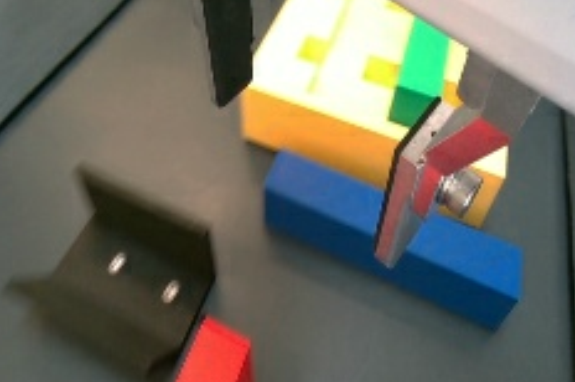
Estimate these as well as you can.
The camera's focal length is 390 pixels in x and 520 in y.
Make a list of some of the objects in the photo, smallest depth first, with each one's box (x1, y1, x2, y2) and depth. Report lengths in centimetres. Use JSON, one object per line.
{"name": "blue rectangular block", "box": [265, 151, 523, 330], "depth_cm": 28.0}
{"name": "black metal bracket", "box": [10, 166, 216, 372], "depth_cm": 31.1}
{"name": "green block", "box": [389, 17, 449, 127], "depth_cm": 32.9}

